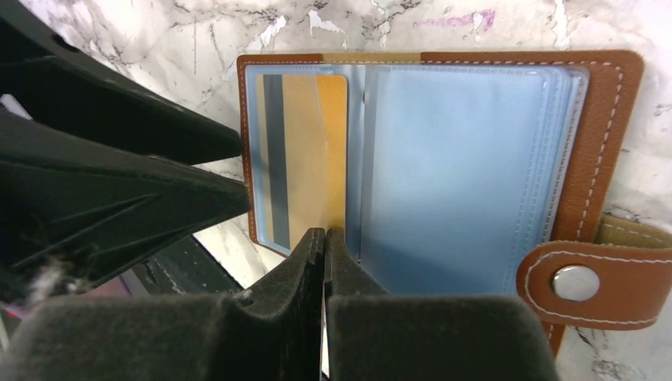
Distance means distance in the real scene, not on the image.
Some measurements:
(1) Measure the straight-line distance from pixel (x=44, y=142) to pixel (x=434, y=92).
Solution: The real-world distance between pixel (x=44, y=142) and pixel (x=434, y=92) is approximately 12.1 centimeters.
(2) Measure the straight-line distance from pixel (x=220, y=153) to pixel (x=379, y=78).
Solution: The real-world distance between pixel (x=220, y=153) and pixel (x=379, y=78) is approximately 9.0 centimeters.
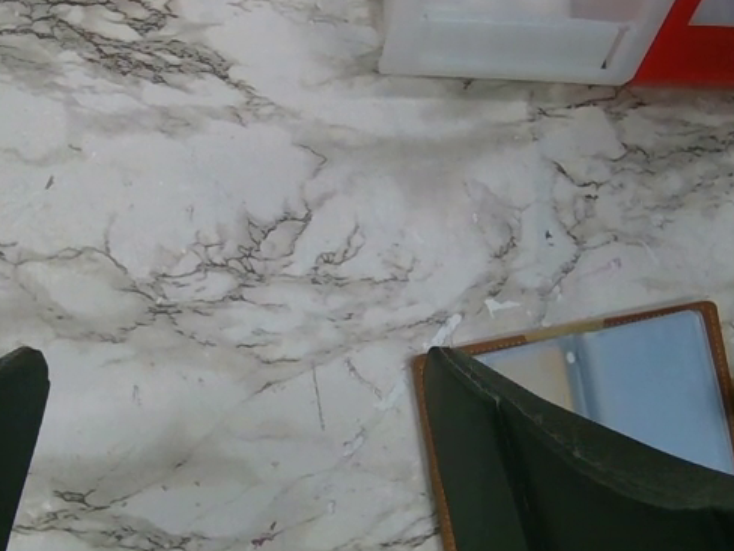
(3) Measure the straight-line distance from pixel (x=272, y=11) to pixel (x=692, y=434).
Solution: The real-world distance between pixel (x=272, y=11) and pixel (x=692, y=434) is approximately 28.8 centimeters.
(4) Measure the straight-line distance from pixel (x=53, y=259) to pixel (x=131, y=119).
Solution: The real-world distance between pixel (x=53, y=259) and pixel (x=131, y=119) is approximately 7.3 centimeters.
